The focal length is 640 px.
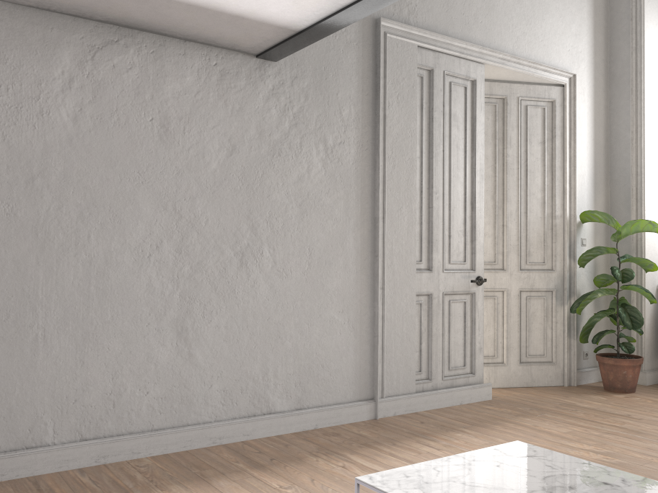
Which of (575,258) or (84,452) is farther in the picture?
(575,258)

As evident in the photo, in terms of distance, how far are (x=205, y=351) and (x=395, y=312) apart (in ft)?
5.03

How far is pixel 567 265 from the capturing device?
5.97 meters

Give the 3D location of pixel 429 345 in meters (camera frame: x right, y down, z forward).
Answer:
(0.79, 0.78, 5.02)

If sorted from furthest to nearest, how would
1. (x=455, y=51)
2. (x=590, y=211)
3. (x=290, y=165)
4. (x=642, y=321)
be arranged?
(x=590, y=211)
(x=642, y=321)
(x=455, y=51)
(x=290, y=165)

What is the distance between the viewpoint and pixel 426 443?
4008 mm

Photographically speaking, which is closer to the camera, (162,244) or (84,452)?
(84,452)

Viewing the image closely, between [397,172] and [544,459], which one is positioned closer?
[544,459]

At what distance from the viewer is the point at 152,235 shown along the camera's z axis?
12.2 feet

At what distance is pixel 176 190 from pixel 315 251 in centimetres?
106

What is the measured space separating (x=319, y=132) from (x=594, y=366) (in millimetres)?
3729

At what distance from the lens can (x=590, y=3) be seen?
247 inches

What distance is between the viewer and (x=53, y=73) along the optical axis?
135 inches

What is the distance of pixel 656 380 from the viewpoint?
6124 millimetres

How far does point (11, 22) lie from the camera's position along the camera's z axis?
3.31 m

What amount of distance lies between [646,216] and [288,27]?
421cm

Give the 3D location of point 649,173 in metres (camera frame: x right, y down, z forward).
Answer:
(3.07, -0.70, 6.15)

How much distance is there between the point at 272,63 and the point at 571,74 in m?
3.23

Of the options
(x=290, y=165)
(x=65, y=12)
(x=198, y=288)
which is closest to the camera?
(x=65, y=12)

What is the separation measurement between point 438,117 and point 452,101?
0.73 feet

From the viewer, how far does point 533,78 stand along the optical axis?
586cm

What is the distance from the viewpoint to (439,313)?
5.07 meters

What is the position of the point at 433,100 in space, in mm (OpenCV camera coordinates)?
(829, -1155, 5062)
